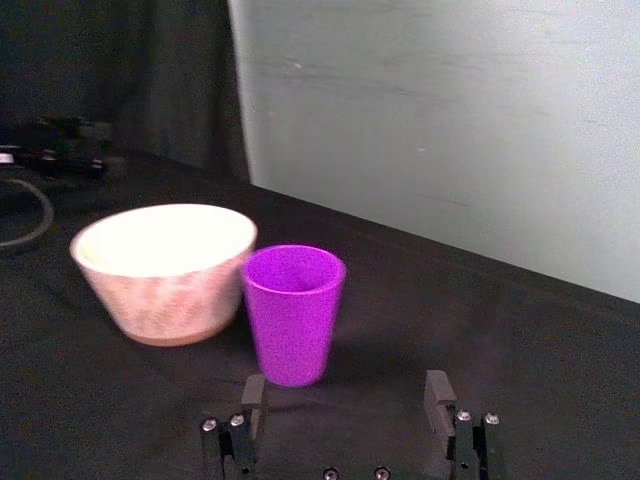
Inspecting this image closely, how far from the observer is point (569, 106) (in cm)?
60.3

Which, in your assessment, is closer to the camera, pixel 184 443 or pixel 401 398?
pixel 184 443

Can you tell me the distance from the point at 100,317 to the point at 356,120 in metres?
0.655

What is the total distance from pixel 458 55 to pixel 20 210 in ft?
2.386

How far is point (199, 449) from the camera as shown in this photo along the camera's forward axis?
0.225 meters

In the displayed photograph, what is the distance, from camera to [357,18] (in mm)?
762

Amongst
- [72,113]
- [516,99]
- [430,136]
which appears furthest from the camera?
[72,113]

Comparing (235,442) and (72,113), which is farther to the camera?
(72,113)

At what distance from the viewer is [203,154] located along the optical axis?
3.225 feet

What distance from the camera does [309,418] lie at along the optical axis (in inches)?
9.95

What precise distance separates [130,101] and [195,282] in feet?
2.576

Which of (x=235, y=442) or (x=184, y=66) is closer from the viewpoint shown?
(x=235, y=442)

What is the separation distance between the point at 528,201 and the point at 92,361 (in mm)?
682

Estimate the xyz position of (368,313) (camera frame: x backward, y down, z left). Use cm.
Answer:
(-35.9, 6.6, -4.5)

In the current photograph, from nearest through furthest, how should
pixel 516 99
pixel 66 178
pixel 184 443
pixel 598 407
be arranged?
1. pixel 184 443
2. pixel 598 407
3. pixel 66 178
4. pixel 516 99

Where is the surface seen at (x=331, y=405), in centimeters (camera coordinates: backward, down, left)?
(-26.3, 11.1, -0.8)

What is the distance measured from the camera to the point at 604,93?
57.1cm

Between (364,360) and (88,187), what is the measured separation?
567 millimetres

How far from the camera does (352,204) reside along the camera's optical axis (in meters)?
0.921

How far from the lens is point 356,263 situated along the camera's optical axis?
17.35 inches

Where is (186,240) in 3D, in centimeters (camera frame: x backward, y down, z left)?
(-36.7, 0.0, 12.4)

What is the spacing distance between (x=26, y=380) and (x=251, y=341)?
156 mm

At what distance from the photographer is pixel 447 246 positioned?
47.9cm
